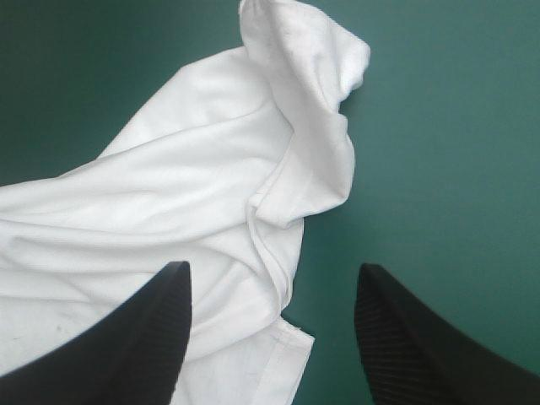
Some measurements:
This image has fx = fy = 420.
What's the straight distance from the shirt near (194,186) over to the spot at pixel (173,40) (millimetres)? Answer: Approximately 109 millimetres.
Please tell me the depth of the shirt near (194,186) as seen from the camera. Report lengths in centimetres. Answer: I'd say 30.3 centimetres.
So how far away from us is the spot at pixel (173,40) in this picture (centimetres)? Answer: About 30.9 centimetres from the camera.
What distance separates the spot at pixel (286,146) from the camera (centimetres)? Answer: Looks like 29.7 centimetres.
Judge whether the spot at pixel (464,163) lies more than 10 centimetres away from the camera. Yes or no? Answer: yes
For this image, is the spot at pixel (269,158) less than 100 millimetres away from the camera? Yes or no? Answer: no
